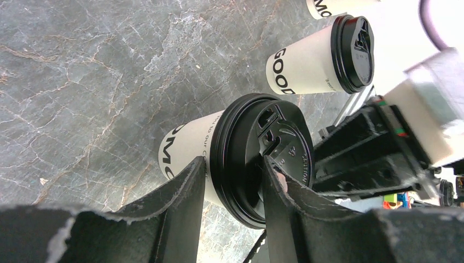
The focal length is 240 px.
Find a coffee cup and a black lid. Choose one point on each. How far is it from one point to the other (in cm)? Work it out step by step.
Coffee cup: pixel (324, 64), depth ~ 26.2 cm
Black lid: pixel (352, 41), depth ~ 24.6 cm
Gap across the image ~ 3.0 cm
Depth gap = 26.2 - 24.6 = 1.6 cm
Distance = sqrt(gap across the image**2 + depth gap**2) = sqrt(3.0**2 + 1.6**2) = 3.4 cm
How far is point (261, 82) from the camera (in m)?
0.329
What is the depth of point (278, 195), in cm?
8.7
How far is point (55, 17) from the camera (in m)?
0.173
